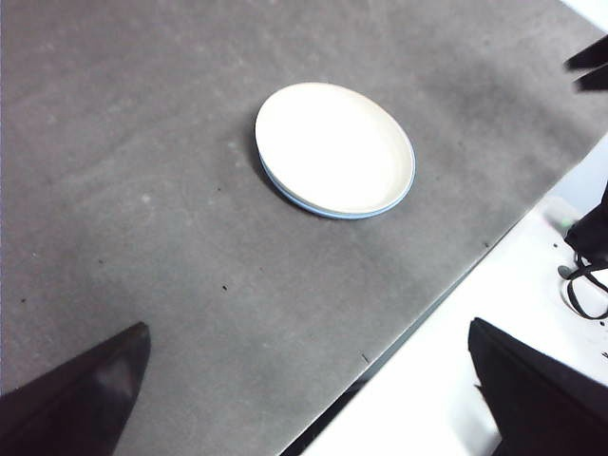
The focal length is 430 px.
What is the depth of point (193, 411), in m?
0.379
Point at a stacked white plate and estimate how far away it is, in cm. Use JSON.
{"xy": [332, 146], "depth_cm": 55.5}
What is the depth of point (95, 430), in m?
0.097
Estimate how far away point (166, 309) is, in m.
0.419
